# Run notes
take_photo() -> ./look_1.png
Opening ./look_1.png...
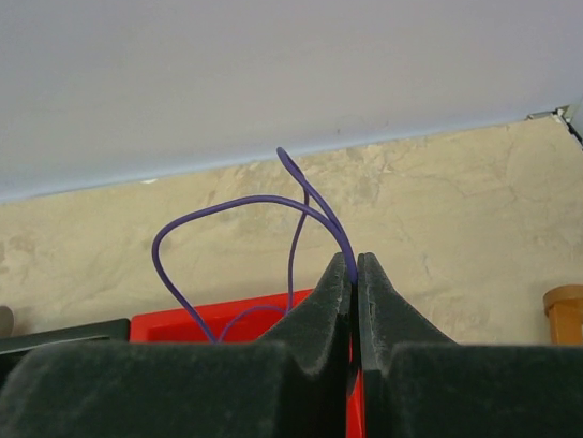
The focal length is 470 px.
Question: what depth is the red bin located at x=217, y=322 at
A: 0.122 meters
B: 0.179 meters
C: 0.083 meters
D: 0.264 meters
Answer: D: 0.264 meters

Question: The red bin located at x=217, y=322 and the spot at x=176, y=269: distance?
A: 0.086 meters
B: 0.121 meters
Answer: B: 0.121 meters

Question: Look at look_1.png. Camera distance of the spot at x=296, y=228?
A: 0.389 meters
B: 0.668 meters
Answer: A: 0.389 meters

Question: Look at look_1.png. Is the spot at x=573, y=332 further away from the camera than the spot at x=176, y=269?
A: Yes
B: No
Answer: B: No

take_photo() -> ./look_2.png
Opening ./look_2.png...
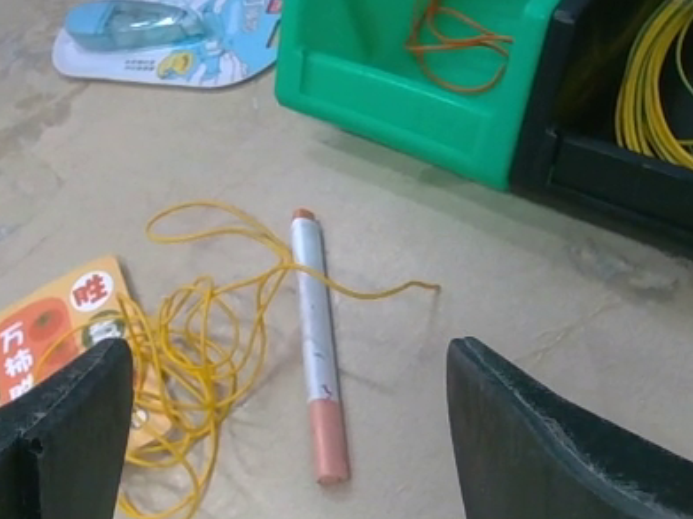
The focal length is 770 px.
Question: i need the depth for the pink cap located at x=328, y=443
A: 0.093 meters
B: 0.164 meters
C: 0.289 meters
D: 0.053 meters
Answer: C: 0.289 meters

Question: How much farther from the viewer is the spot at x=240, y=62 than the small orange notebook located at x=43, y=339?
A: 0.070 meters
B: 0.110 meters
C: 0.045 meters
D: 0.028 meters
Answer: A: 0.070 meters

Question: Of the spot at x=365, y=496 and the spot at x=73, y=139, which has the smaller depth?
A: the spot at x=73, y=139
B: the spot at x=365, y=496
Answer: B: the spot at x=365, y=496

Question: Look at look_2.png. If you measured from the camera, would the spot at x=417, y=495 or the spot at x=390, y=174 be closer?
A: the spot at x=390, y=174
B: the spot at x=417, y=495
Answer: B: the spot at x=417, y=495

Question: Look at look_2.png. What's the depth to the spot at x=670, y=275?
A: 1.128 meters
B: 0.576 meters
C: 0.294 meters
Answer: C: 0.294 meters

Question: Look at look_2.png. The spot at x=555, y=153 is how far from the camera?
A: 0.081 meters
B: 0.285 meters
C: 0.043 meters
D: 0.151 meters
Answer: B: 0.285 meters

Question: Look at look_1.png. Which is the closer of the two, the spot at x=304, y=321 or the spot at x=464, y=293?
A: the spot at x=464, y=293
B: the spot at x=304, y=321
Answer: B: the spot at x=304, y=321

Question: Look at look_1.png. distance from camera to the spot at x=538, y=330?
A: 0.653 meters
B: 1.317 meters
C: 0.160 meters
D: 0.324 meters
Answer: D: 0.324 meters

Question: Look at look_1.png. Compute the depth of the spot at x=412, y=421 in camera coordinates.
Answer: 0.031 meters.

